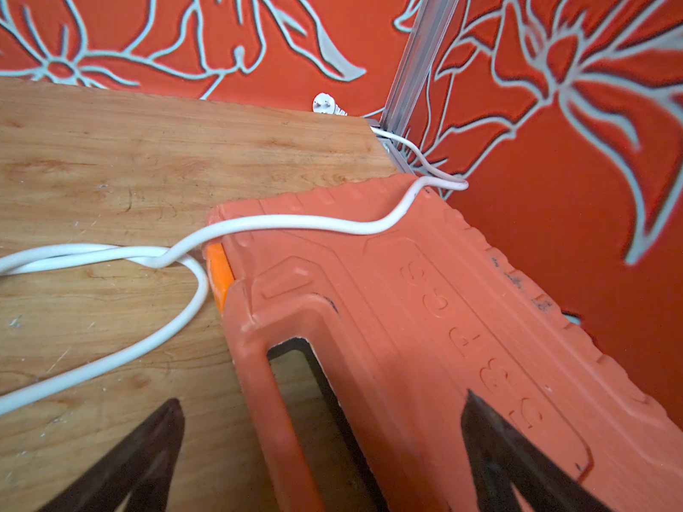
The depth of the red-orange case at (432, 310) is 170 millimeters.
The depth of the surface at (573, 407) is 155 millimeters.
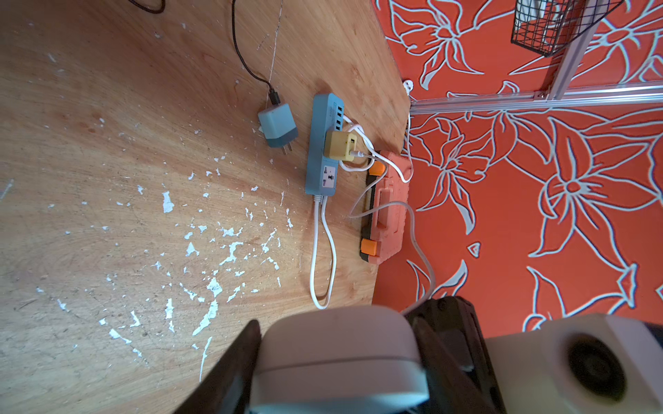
The depth of the pale blue charger at (278, 127) is 301 millimeters.
The depth of the surface at (168, 148) is 223 millimeters.
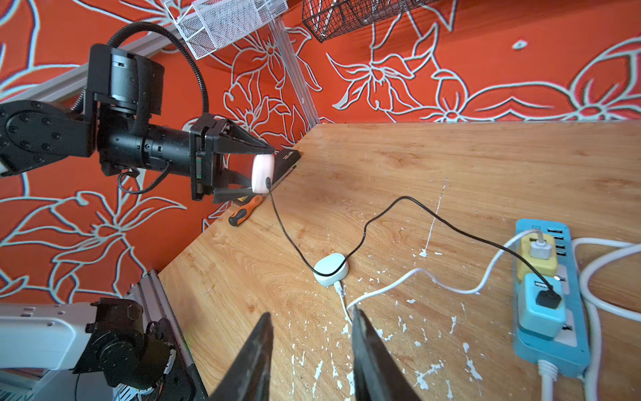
The depth of the black plate at (288, 156) is 750 millimeters.
The depth of the surface at (150, 364) is 346 millimeters.
